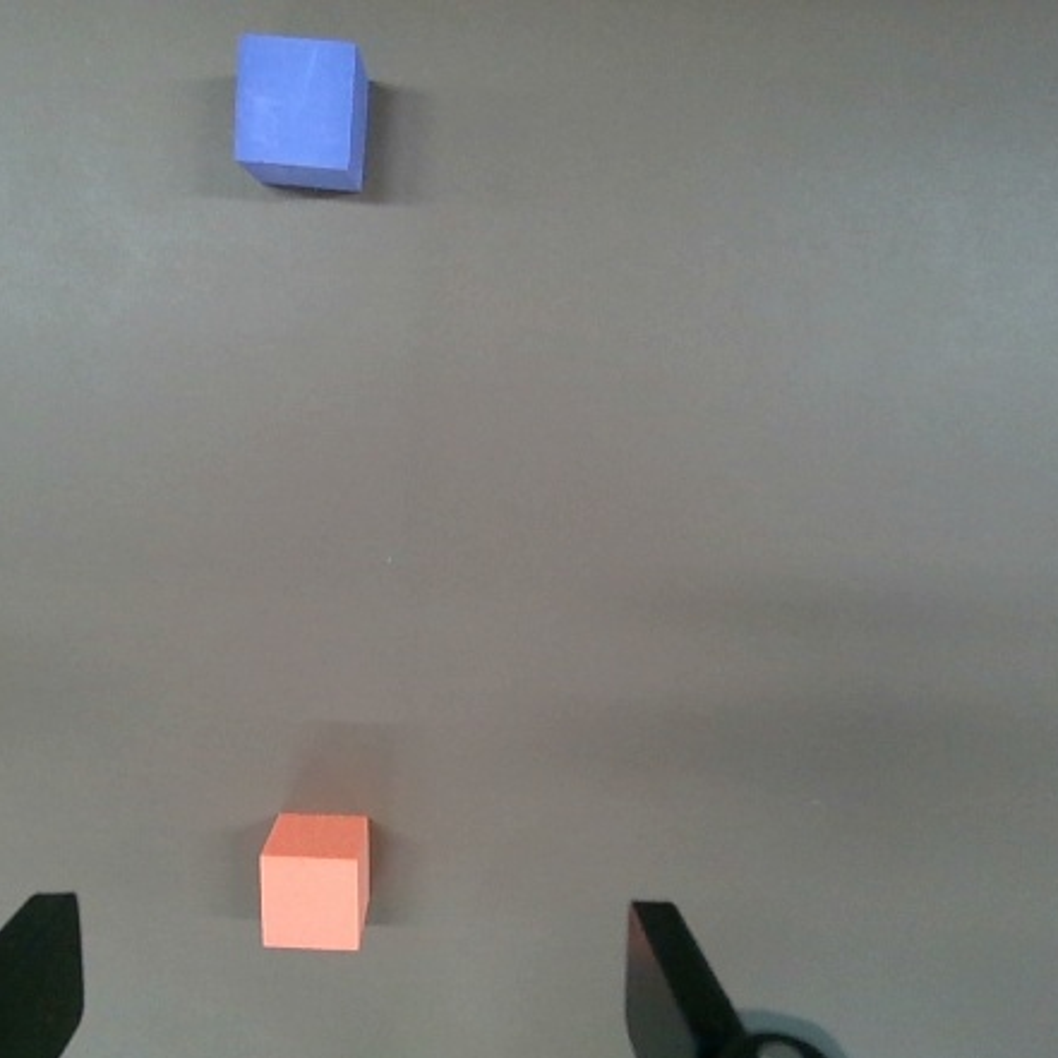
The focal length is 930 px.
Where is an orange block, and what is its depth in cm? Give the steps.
Location: (313, 864)
Edges: (314, 814), (314, 948)
Apparent size = 948 − 814 = 134 px
Physical size ≈ 8.4 cm
Distance from the camera = focal length × physical size / apparent size = 930 × 8.4 / 134 = 58.3 cm
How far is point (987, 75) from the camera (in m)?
0.51
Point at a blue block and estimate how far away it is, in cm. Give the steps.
Location: (303, 89)
Edges: (235, 109), (364, 116)
Apparent size = √((364 − 235)² + (116 − 109)²) = 129 px
Physical size ≈ 6.6 cm
Distance from the camera = focal length × physical size / apparent size = 930 × 6.6 / 129 = 47.6 cm
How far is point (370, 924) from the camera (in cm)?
64.1
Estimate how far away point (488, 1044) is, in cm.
65.8
